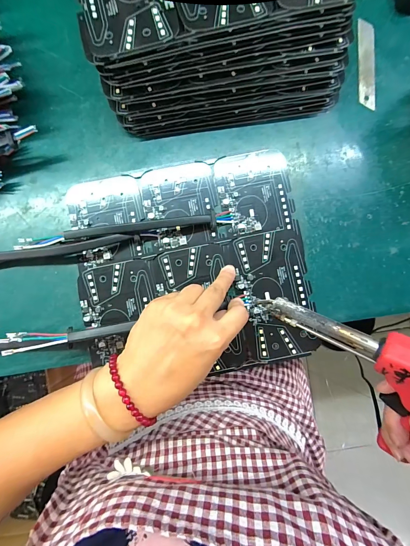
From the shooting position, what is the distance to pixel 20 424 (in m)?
0.221

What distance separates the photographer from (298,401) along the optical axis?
1.323 ft

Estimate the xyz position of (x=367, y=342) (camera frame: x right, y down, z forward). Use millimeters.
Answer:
(124, 53, 206)

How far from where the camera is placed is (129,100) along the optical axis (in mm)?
257

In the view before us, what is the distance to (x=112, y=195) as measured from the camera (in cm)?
28.7

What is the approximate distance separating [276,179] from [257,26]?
0.129 m

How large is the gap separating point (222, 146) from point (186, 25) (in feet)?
0.339

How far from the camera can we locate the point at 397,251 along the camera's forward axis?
0.933ft

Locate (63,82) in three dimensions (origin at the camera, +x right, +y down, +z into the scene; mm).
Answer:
(-157, -211, 298)

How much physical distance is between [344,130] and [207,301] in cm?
24.3

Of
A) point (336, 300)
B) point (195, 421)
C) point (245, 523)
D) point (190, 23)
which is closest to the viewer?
point (245, 523)

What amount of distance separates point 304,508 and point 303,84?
0.366m

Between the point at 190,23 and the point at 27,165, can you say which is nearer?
the point at 190,23

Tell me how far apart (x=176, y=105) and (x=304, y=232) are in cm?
18.5

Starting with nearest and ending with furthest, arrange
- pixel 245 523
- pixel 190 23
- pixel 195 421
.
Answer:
pixel 245 523 → pixel 190 23 → pixel 195 421

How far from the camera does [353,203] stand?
0.287 meters

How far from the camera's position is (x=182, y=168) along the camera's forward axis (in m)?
0.291

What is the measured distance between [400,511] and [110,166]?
1.164m

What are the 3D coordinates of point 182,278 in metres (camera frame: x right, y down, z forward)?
(-0.023, 0.006, 0.281)

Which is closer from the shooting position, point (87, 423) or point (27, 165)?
point (87, 423)

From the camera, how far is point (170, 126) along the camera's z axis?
11.43 inches

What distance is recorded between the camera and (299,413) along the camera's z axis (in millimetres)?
403

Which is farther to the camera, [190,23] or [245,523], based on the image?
[190,23]
